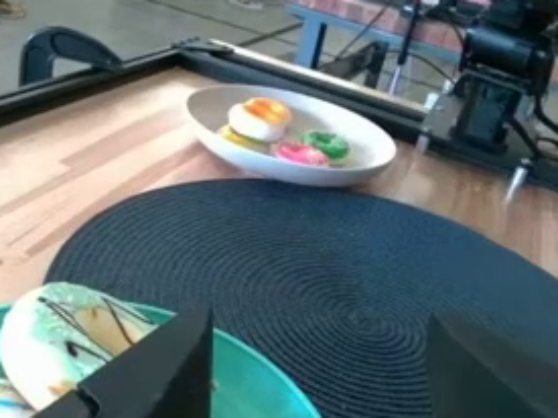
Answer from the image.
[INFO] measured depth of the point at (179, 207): 0.487 m.
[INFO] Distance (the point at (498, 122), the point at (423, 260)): 0.289 m.
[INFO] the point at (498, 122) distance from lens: 0.717 m.
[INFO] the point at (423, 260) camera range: 0.495 m.
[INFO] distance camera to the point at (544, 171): 0.722 m.
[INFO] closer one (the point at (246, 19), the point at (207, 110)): The point at (207, 110).
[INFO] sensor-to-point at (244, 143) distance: 0.568 m.
